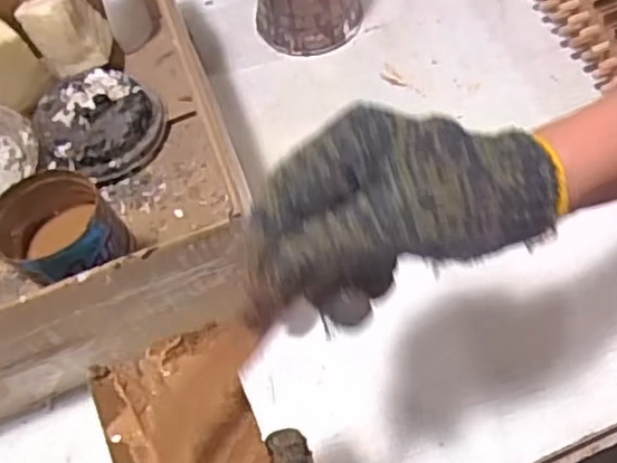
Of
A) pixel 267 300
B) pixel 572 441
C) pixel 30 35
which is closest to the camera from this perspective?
pixel 267 300

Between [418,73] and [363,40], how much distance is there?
6.1cm

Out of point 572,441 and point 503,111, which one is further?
point 503,111

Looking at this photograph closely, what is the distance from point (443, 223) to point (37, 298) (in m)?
0.236

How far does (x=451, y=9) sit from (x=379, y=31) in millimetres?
70

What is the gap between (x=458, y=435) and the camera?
440mm

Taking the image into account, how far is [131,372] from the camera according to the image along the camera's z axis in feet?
0.939

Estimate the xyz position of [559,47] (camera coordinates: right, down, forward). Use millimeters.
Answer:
(222, -163, 579)

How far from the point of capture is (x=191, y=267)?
0.415 m

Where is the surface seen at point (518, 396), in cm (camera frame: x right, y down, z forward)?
(14.0, 10.9, 44.7)

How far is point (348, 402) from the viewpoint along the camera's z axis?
46.2cm

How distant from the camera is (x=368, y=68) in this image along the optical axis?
1.970 feet

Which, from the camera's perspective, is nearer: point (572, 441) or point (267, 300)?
point (267, 300)

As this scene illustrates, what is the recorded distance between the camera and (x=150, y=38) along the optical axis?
0.618m

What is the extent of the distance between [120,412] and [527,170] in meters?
0.182

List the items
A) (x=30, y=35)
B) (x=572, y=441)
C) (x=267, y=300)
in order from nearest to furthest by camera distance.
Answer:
(x=267, y=300) → (x=572, y=441) → (x=30, y=35)

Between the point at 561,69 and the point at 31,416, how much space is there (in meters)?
0.480

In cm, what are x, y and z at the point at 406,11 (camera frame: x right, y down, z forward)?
(9.2, -20.2, 62.1)

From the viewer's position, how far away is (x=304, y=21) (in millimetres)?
588

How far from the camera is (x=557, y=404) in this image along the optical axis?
440 millimetres

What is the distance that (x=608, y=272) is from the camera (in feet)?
1.558

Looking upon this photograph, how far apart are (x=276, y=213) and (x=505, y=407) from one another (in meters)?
0.256
